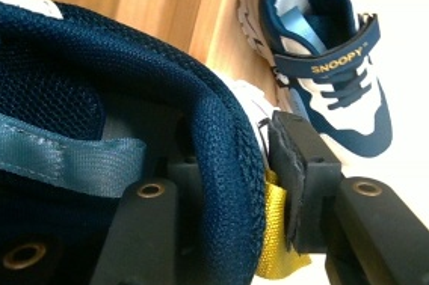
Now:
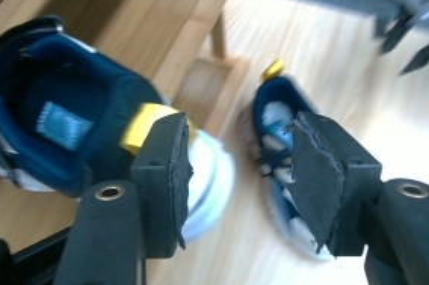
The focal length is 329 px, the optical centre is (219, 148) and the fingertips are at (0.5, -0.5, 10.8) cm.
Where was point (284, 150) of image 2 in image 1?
[310, 56]
